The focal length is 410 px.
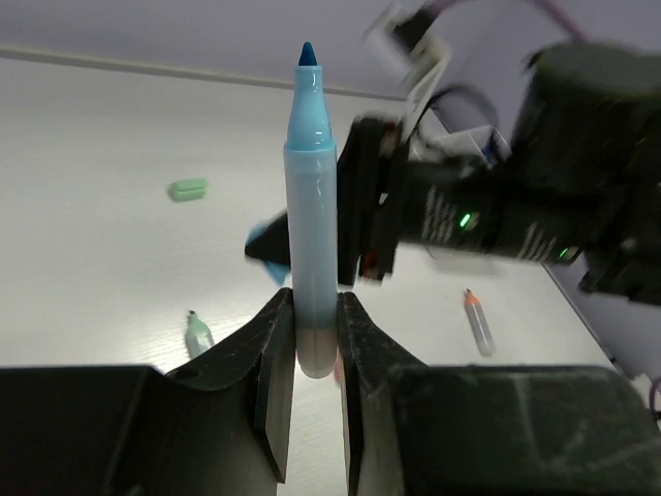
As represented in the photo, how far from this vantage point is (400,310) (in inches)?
21.87

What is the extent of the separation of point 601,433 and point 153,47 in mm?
727

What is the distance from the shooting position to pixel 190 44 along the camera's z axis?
630mm

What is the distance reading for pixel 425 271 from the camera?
62.2 centimetres

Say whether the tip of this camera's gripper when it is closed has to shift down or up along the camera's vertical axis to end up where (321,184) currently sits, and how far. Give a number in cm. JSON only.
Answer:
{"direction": "up", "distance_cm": 3.5}

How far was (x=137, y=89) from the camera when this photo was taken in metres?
0.568

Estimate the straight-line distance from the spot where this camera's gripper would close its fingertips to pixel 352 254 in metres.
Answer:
0.097

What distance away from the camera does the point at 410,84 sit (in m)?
0.221

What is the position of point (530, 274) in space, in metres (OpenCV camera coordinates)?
(0.362, 0.038, 0.740)

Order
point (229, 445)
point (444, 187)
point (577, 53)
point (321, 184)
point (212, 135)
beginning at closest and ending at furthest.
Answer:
point (229, 445) → point (321, 184) → point (577, 53) → point (444, 187) → point (212, 135)

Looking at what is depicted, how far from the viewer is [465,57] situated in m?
0.908

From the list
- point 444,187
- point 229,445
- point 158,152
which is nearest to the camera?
point 229,445

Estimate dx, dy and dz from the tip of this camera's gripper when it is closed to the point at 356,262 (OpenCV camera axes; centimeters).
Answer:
(2.0, -1.1, 10.0)

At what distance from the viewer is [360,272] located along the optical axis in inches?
9.76

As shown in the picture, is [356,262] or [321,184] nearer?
[321,184]

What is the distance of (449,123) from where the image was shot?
3.204 ft

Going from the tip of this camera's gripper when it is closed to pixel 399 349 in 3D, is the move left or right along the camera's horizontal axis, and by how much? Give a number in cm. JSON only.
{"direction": "right", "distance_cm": 2.0}

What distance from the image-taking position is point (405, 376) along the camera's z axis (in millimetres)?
34

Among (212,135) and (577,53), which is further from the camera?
(212,135)

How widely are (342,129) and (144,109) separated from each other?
33.2cm

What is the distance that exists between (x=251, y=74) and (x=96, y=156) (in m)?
0.346

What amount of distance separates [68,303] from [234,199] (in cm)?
23.0

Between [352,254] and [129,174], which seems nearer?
[352,254]

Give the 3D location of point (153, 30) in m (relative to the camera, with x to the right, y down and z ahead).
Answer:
(-0.265, -0.328, 0.588)

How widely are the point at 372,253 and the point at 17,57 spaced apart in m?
0.572

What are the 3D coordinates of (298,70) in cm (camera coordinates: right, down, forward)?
(-0.9, -4.7, 10.2)

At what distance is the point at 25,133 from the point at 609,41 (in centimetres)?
89.1
